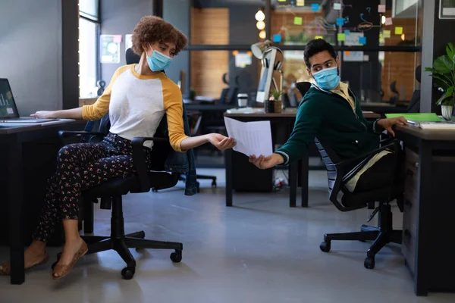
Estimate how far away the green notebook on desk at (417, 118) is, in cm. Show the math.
Endpoints: (386, 117), (441, 117)
Actual size ≈ 31.5 cm
Size in the image = 441 − 386 = 55 px
Focal length ≈ 560 px
Depth = focal length × actual size ÷ size in the image = 560 × 31.5 ÷ 55 = 320.7 cm
